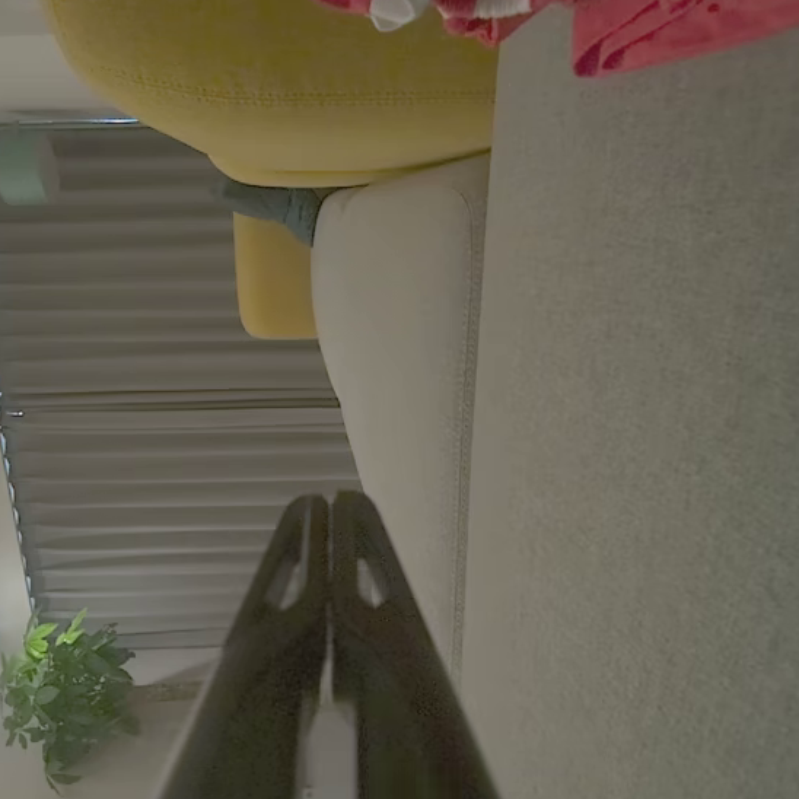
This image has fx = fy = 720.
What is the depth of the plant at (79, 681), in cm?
359.5
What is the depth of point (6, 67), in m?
2.07
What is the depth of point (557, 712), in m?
0.29
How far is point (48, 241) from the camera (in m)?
3.67
